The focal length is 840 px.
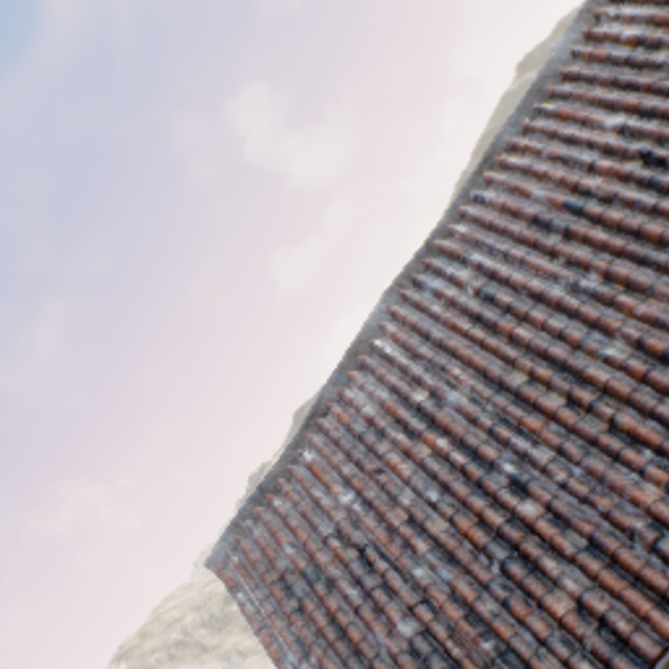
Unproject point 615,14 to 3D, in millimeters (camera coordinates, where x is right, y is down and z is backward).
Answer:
(2444, -2698, -8105)

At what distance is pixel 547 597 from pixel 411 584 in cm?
130

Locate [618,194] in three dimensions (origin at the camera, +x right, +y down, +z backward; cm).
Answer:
(223, -102, -704)

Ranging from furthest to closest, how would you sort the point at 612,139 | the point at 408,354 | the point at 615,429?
the point at 408,354 > the point at 612,139 > the point at 615,429

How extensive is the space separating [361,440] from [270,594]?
1.73 metres

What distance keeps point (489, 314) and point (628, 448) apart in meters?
1.94

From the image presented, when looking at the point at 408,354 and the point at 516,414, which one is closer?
the point at 516,414

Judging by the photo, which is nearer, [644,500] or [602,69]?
[644,500]

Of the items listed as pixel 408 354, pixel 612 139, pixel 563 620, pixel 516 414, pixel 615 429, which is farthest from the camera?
pixel 408 354

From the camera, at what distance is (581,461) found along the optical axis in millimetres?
6010

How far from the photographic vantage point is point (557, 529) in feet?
19.4

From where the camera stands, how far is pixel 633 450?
19.0 ft

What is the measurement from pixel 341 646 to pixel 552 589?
6.50ft

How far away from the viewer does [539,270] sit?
725 cm

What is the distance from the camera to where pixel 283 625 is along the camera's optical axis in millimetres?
7366

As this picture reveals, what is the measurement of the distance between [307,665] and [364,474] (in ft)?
5.90

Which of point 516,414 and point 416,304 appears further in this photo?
point 416,304

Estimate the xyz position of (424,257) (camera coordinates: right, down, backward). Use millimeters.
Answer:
(853, -661, -8393)

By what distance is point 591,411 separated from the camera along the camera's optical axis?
6197 millimetres

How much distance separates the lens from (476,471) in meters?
6.65

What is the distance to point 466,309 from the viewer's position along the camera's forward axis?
25.0ft

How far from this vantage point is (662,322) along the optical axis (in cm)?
614

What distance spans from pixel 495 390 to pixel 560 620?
2082 mm
